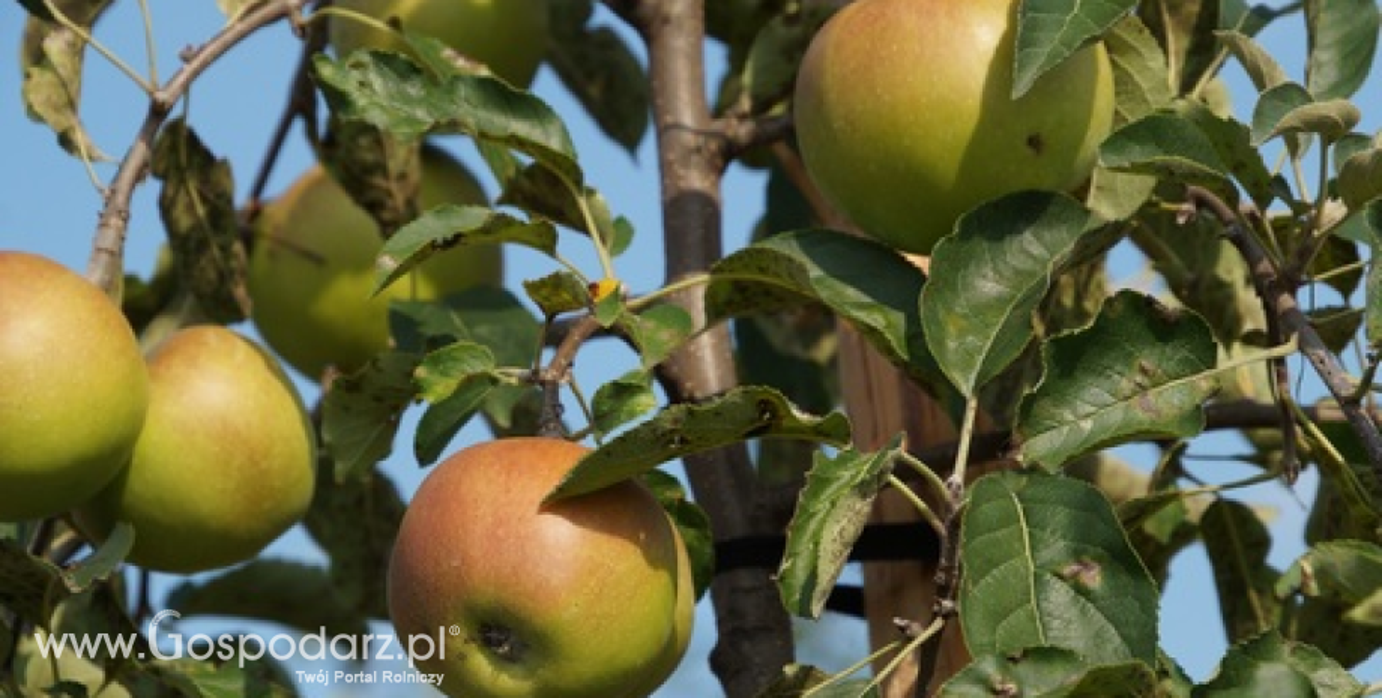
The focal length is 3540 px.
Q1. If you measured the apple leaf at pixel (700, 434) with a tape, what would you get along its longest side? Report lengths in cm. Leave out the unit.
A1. 6.9

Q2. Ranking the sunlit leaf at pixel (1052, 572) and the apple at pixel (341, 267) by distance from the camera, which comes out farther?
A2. apple

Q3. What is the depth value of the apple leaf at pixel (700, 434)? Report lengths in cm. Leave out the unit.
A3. 81.2

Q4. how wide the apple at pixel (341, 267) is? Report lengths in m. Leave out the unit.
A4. 0.081

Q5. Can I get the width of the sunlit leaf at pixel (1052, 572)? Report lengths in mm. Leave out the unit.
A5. 54

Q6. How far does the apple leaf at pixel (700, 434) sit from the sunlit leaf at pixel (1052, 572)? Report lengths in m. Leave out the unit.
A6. 0.086

